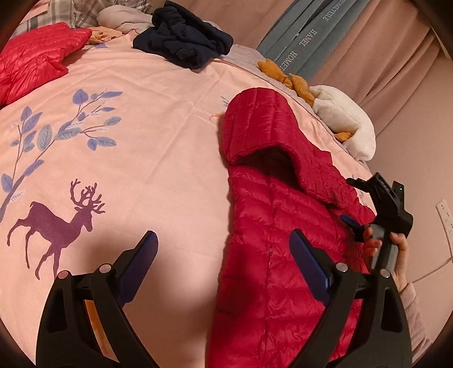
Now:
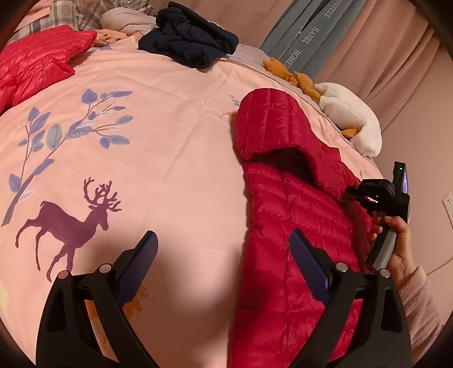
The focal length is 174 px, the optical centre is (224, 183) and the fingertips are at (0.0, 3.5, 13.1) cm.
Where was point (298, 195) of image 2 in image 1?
[283, 200]
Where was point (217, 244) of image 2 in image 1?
[197, 247]
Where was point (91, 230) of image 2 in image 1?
[76, 231]
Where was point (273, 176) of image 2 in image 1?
[258, 180]
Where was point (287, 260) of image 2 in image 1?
[268, 266]
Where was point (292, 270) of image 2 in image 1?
[274, 276]
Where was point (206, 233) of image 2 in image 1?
[187, 236]
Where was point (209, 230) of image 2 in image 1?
[190, 233]
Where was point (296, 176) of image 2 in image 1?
[283, 180]
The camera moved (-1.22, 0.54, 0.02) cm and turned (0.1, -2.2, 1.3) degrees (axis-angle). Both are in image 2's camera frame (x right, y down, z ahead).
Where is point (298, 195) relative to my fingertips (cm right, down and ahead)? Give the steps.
In image 1: (283, 200)
Lens distortion: small
With the camera's turn undone = (283, 200) rotated by (-0.1, 2.2, -1.3) degrees = (291, 199)
Parallax in x = 291 - 298 = -7 px, too small to triangulate
Estimated depth: about 23.7 cm
Right of the camera: about 10.8 cm
Down from the camera: about 1.7 cm
Offset = (right, down, depth) - fingertips = (10.8, 1.7, 23.7) - (0.0, 3.5, 13.1) = (10.8, -1.8, 10.6) cm
Would closing now pinch that exact spot? no
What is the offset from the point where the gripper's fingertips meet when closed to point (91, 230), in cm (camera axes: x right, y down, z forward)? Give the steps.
In image 1: (76, 231)
Lens distortion: too large to triangulate
Estimated depth: about 11.5 cm
Right of the camera: about -11.6 cm
Down from the camera: about 4.1 cm
Offset = (right, down, depth) - fingertips = (-11.6, 4.1, 11.5) - (0.0, 3.5, 13.1) = (-11.6, 0.6, -1.6) cm
Would closing now pinch that exact spot? no
